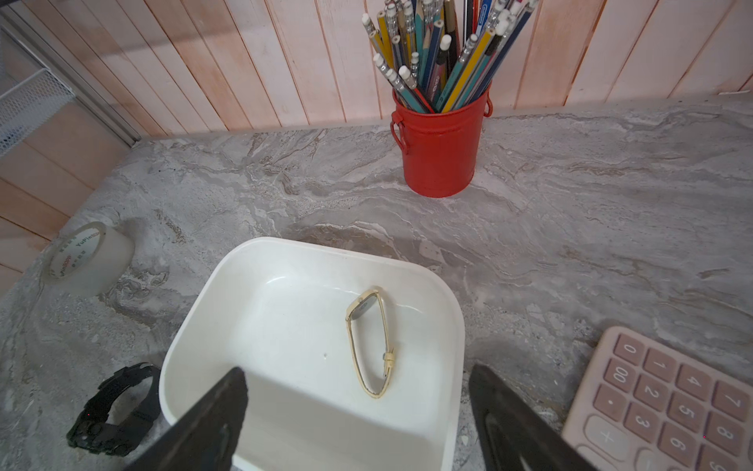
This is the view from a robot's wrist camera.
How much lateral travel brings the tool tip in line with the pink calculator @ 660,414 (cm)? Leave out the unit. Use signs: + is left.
-20.7
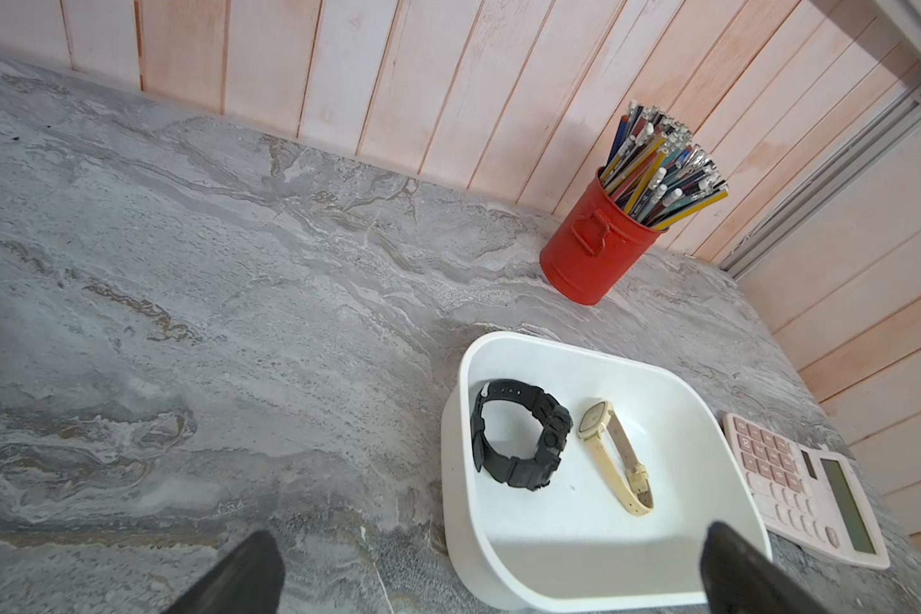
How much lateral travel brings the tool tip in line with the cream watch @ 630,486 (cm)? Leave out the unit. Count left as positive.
-11.5
